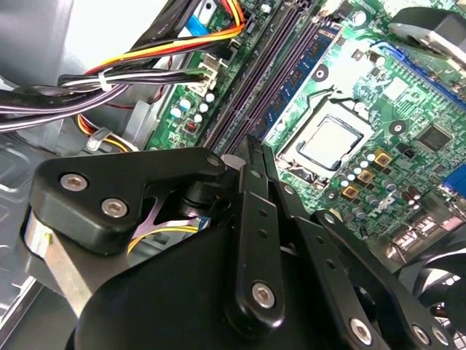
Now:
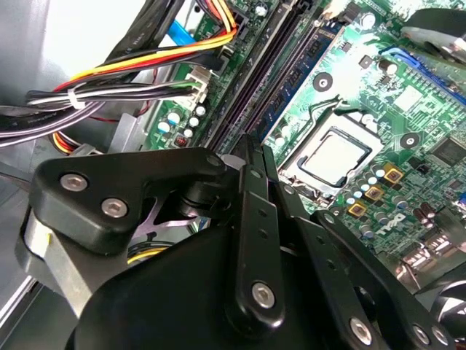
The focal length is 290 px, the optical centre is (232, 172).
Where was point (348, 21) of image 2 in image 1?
[342, 18]
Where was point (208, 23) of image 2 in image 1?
[218, 19]
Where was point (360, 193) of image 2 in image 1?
[353, 176]
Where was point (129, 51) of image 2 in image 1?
[154, 40]
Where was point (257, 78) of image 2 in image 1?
[261, 68]
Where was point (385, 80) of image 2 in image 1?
[375, 72]
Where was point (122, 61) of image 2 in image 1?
[146, 49]
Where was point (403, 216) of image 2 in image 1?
[393, 199]
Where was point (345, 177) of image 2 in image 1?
[339, 161]
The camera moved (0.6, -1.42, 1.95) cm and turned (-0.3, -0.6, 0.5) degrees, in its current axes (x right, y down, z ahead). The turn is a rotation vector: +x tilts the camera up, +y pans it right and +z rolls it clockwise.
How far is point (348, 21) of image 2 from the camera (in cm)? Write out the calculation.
Match in image 1: (342, 18)
Lens distortion: small
Corrected for the turn = (342, 18) rotated by (0.3, 0.6, -0.5) degrees = (344, 14)
Disparity in y = 14 − 21 = -7 px, too small to triangulate
Estimated depth ≈ 14.2 cm
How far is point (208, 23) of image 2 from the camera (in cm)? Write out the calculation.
Match in image 1: (218, 19)
Lens distortion: small
Corrected for the turn = (218, 19) rotated by (0.3, 0.6, -0.5) degrees = (220, 17)
Disparity in x = 220 − 208 = 12 px
Pixels from centre = 220 − 232 = -12 px
Depth = (focal length × move right − pixels from centre × move ahead) ÷ disparity = (290 × 0.6 − (-12) × 1.95) ÷ 12 = (174 − (-23.4)) ÷ 12 = 197.4 ÷ 12 = 16.4 cm
